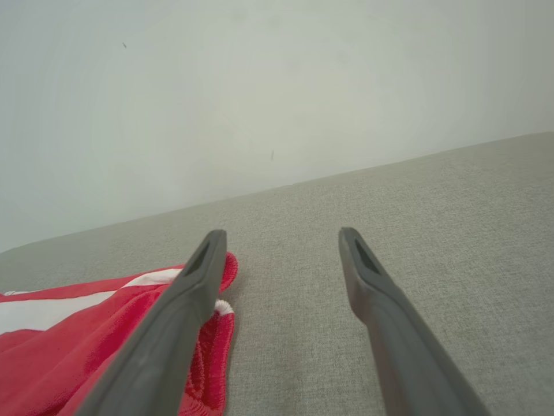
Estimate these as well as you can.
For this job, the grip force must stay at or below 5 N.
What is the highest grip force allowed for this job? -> The highest grip force allowed is 5 N.
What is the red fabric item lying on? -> The red fabric item is lying on a flat grey surface.
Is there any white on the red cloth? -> Yes, the red cloth has white parts on it.
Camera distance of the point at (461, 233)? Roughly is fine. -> Around 21 cm
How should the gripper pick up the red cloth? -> Pinch a raised fold of the cloth gently between the fingers and lift it slowly so it doesn't slip or snag.
